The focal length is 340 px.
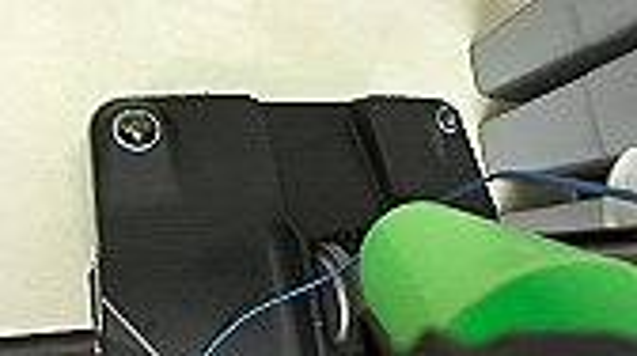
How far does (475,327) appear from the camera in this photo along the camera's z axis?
177mm

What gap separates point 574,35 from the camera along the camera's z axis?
0.880 m

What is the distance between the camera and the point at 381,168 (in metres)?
0.575

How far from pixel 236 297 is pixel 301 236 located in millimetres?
104

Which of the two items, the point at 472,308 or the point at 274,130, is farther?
the point at 274,130

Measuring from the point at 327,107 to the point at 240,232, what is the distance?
0.957ft

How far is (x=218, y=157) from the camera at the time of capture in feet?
1.483

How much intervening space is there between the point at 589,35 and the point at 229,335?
1067 mm

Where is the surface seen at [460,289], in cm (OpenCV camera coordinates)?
(7.7, 6.0, 18.6)

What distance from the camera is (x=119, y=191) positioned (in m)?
0.399

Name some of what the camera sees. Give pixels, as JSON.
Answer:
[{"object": "bright green bowl", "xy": [475, 278]}]

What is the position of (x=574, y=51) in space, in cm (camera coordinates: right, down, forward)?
(66.1, -32.9, 88.7)

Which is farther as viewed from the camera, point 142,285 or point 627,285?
point 142,285

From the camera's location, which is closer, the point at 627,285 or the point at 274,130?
the point at 627,285

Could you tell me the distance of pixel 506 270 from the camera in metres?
0.175

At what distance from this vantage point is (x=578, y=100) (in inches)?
32.23

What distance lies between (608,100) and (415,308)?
2.939 feet

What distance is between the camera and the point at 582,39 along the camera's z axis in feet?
2.871
